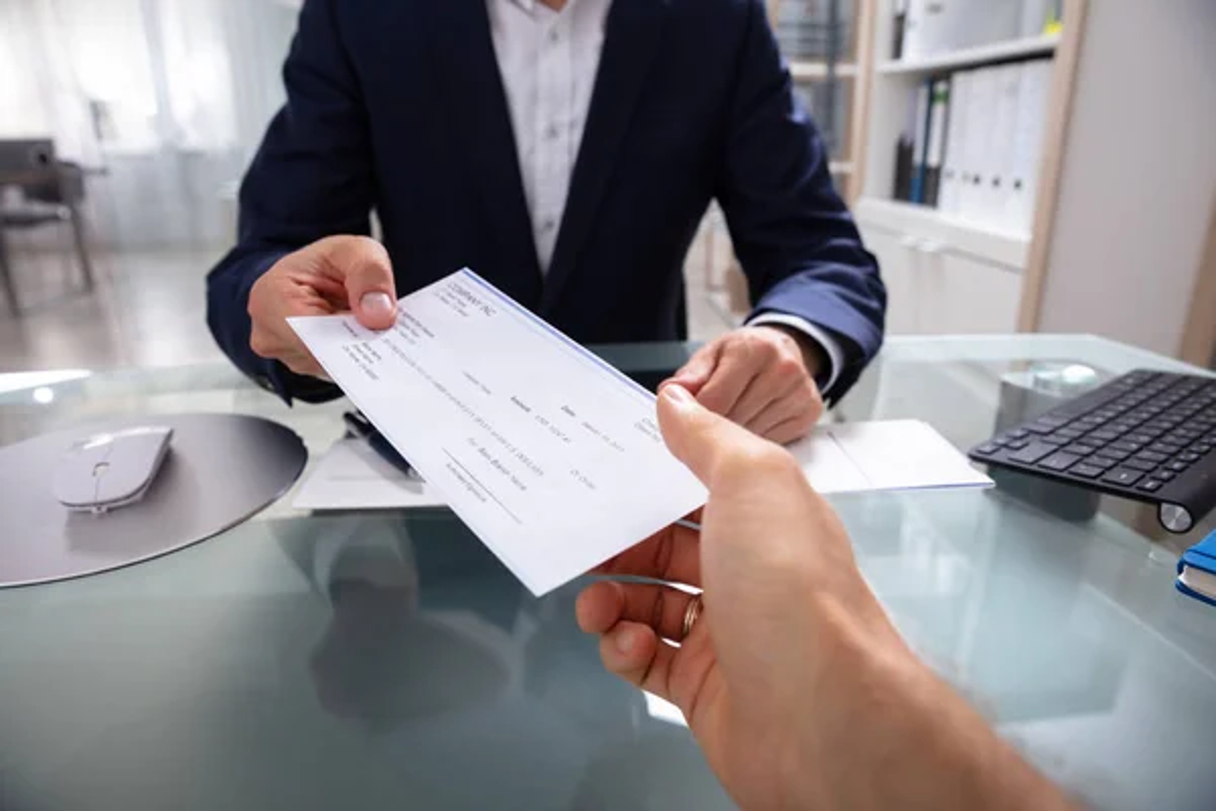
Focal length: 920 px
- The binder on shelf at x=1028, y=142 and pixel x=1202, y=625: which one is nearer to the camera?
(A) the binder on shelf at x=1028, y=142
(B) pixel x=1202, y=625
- B
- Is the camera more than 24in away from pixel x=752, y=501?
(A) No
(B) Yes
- A
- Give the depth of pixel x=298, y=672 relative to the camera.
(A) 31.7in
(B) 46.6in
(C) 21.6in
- C
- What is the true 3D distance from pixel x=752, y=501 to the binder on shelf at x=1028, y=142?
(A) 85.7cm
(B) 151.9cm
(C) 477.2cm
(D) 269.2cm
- B
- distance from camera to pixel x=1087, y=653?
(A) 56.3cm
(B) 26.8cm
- A
